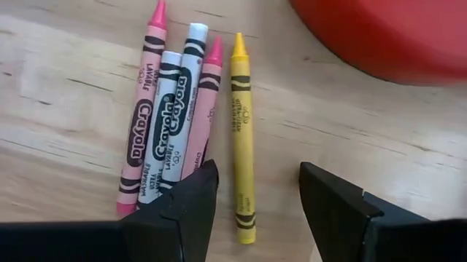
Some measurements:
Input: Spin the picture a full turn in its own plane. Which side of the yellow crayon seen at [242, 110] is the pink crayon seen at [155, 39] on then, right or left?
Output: left
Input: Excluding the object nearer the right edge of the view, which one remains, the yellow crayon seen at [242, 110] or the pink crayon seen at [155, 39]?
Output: the pink crayon
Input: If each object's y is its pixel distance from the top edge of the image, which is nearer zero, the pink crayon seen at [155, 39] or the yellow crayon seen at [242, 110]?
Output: the pink crayon
